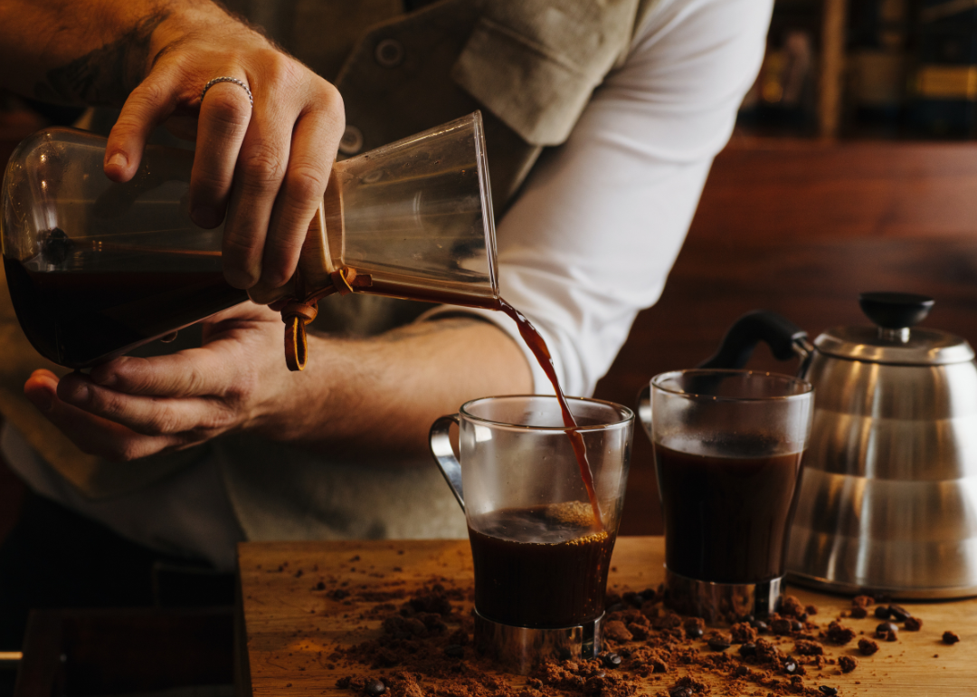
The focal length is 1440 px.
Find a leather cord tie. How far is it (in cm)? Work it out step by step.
Pixel: (297, 331)
Endpoints: (293, 370), (300, 301)
Span in the image = sqrt((300 - 293)^2 + (370 - 301)^2) = 69 px
Physical span: about 3.0 cm
Depth = focal length * physical span / span in the image = 1440 * 3.0 / 69 = 62.6 cm
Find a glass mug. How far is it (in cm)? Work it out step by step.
Pixel: (536, 520)
Endpoints: (530, 396), (545, 657)
Span in the image = sqrt((545 - 530)^2 + (657 - 396)^2) = 261 px
Physical span: about 11.7 cm
Depth = focal length * physical span / span in the image = 1440 * 11.7 / 261 = 64.6 cm
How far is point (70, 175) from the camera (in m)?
0.591
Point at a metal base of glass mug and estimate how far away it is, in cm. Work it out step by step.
Pixel: (535, 644)
Endpoints: (475, 644), (600, 643)
Span in the image = sqrt((600 - 475)^2 + (644 - 643)^2) = 125 px
Physical span: about 5.6 cm
Depth = focal length * physical span / span in the image = 1440 * 5.6 / 125 = 64.5 cm
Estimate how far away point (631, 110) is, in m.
0.922
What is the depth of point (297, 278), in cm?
61.0
